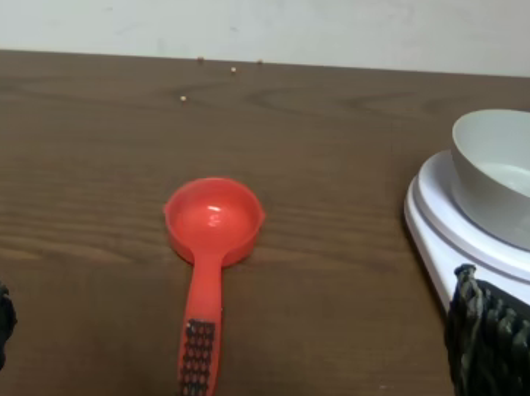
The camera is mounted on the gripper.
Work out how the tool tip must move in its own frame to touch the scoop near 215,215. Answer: left: 1.2 centimeters, down: 12.3 centimeters, forward: 20.5 centimeters
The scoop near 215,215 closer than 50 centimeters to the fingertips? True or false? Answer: true
